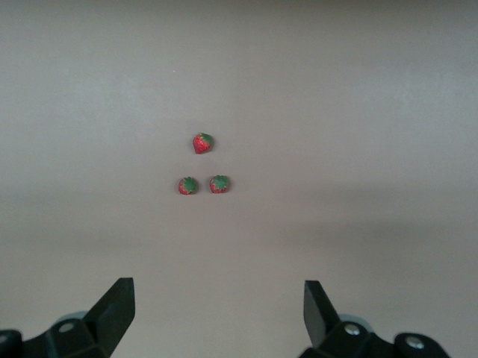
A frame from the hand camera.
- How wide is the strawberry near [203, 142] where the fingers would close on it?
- 0.035 m
